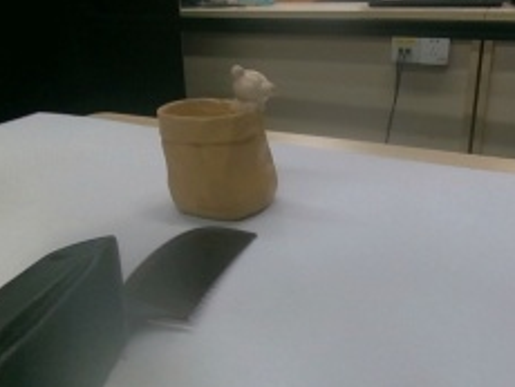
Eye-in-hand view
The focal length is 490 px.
I need the width of the tan bag-shaped holder. That'd be about 3.0 inches.
What's the depth of the tan bag-shaped holder in this frame? The camera is 13.5 inches from the tan bag-shaped holder.
